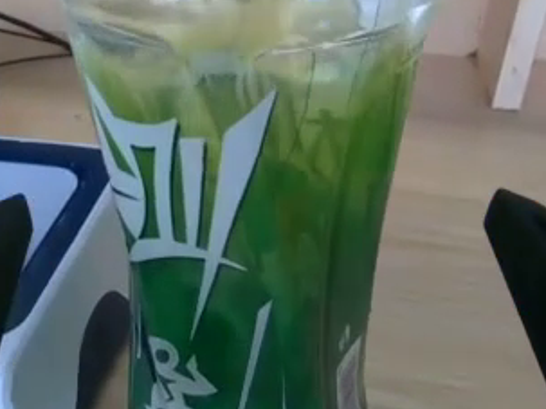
> Is the surface at 258,119 or the surface at 384,346 the nearer one?
the surface at 258,119
> What is the direct line distance between the surface at 258,119 and the surface at 339,220?
roughly 28mm
> Which one's further back, the surface at 305,236 or the surface at 229,44?
the surface at 305,236
> What's the distance to the surface at 163,132 from the camera position?
roughly 91mm
